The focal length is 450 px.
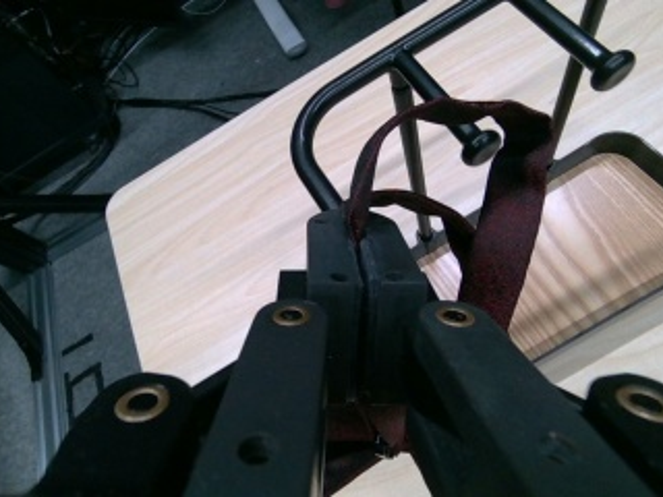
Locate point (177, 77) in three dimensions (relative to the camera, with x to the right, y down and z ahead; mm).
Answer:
(-517, -572, 1484)

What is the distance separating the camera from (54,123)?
4.212 feet

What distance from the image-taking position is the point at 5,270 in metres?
1.311

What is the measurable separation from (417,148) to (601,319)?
0.161m

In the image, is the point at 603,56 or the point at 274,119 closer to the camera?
the point at 603,56

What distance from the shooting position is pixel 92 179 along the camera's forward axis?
1.393m

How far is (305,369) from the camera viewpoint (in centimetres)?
6.4

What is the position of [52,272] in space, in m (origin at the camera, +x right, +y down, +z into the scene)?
(-0.809, 0.069, 1.273)

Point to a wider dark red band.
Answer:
[512,222]

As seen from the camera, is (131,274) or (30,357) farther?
(30,357)

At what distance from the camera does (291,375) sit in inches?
2.48

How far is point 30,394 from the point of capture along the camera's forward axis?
43.84 inches

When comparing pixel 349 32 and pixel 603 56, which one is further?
pixel 349 32

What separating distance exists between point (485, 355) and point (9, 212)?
1.397m

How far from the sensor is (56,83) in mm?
1220

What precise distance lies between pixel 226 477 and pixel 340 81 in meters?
0.137

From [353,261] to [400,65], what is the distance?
0.295ft

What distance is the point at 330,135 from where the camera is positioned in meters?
0.395
